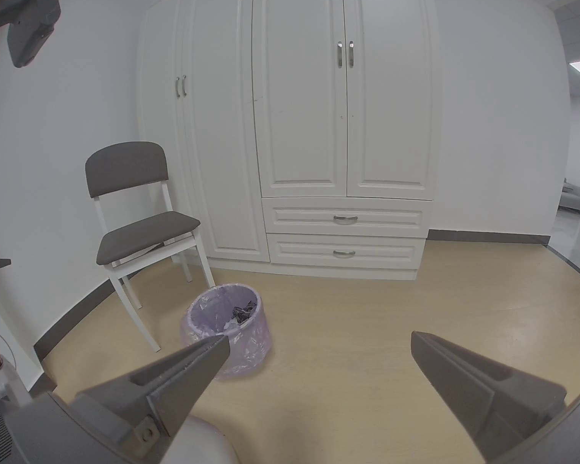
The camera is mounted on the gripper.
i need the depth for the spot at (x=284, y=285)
about 40.4 in
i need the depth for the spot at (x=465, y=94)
about 33.3 in
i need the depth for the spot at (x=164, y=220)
about 30.6 in
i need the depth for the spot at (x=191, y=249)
about 48.3 in
